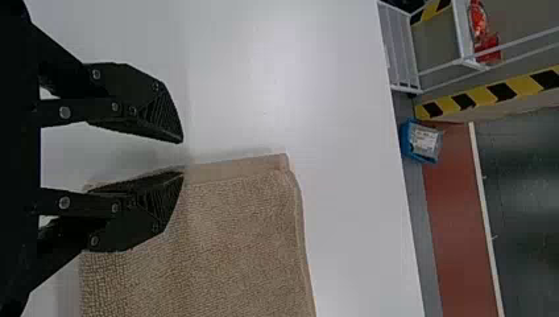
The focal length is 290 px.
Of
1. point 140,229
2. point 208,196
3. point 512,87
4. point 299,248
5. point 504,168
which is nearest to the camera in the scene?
point 140,229

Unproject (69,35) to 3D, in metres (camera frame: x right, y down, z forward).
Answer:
(-0.141, -0.082, 0.190)

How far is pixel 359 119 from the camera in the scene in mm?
340

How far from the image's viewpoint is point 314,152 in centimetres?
29.6

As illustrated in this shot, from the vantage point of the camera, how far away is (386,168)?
357mm

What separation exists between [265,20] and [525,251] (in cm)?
371.4

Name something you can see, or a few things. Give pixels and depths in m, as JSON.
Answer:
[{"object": "towel", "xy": [230, 243], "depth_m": 0.228}]

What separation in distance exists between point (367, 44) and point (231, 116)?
8.75 inches

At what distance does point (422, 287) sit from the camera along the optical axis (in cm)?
178.4

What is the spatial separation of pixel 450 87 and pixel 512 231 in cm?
190.5

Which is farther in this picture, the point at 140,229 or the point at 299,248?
the point at 299,248

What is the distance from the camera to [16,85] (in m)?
0.091

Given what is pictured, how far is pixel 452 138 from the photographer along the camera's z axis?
2.247m

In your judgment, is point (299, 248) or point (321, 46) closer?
point (299, 248)

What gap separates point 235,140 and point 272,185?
5.1 centimetres

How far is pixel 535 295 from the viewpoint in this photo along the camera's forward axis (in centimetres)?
282.7

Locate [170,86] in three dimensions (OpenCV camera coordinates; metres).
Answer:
(-0.085, -0.055, 0.223)

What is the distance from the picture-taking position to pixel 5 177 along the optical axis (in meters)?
0.090
